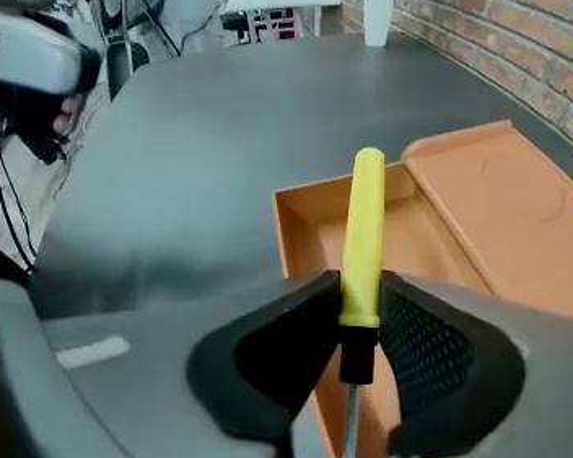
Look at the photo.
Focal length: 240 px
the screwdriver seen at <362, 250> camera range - 121 mm
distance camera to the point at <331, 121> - 330 mm
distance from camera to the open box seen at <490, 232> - 139 mm
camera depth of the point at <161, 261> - 256 mm
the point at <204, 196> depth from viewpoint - 290 mm
